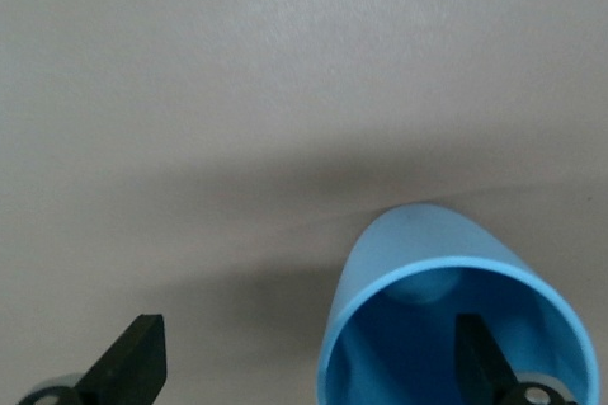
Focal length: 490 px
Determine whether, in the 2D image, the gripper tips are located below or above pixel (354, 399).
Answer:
above
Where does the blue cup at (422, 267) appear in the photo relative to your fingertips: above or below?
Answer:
above
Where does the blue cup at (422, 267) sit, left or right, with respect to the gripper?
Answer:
right
